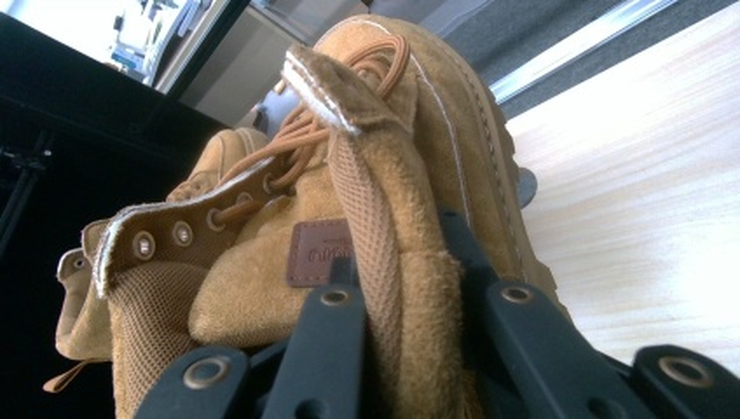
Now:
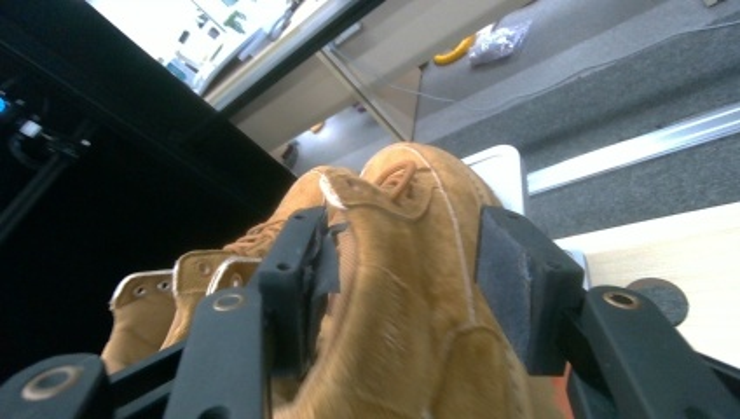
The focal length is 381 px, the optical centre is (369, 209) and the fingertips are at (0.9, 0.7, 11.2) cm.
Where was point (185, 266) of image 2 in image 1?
[90, 234]
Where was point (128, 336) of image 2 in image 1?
[77, 298]
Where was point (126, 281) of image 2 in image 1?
[64, 258]
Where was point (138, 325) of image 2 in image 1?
[83, 289]
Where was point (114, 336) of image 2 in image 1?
[66, 299]
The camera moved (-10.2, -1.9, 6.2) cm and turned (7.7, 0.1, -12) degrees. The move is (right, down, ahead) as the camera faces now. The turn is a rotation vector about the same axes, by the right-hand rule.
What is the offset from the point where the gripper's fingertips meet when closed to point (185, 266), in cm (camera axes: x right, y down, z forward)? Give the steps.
In image 1: (90, 234)
Lens distortion: small
With the camera's turn undone = (90, 234) rotated by (-7.7, -0.1, 12) degrees = (82, 226)
Disparity in x = 82 - 185 = -103 px
Pixels from centre = 82 - 369 = -287 px
Depth = (focal length × move right - pixels from centre × move ahead) / disparity = (381 × (-10.2) - (-287) × 6.2) / (-103) = (-3886.2 - (-1779.4)) / (-103) = -2106.8 / (-103) = 20.5 cm
Right of the camera = (x - centre x) × depth / focal length = (185 - 369) × 20.5 / 381 = -9.9 cm
Down from the camera = (y - centre y) × depth / focal length = (266 - 209) × 20.5 / 381 = 3.1 cm
From the fingertips = (right, down, depth) - fingertips = (-9.9, 3.1, 20.5) - (0.9, 0.7, 11.2) = (-10.8, 2.4, 9.3) cm
Is that point where the fingertips would close? no
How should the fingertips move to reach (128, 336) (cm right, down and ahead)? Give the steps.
In image 1: (77, 298)
Lens distortion: small
With the camera's turn undone = (77, 298) rotated by (-7.7, -0.1, 12) degrees = (49, 288)
Disparity in x = 49 - 128 = -79 px
Pixels from centre = 49 - 369 = -320 px
Depth = (focal length × move right - pixels from centre × move ahead) / disparity = (381 × (-10.2) - (-320) × 6.2) / (-79) = (-3886.2 - (-1984)) / (-79) = -1902.2 / (-79) = 24.1 cm
Right of the camera ≈ -15.4 cm
Down from the camera ≈ 8.1 cm
From the fingertips = (right, down, depth) - fingertips = (-15.4, 8.1, 24.1) - (0.9, 0.7, 11.2) = (-16.3, 7.4, 12.9) cm
Is that point where the fingertips would close? no
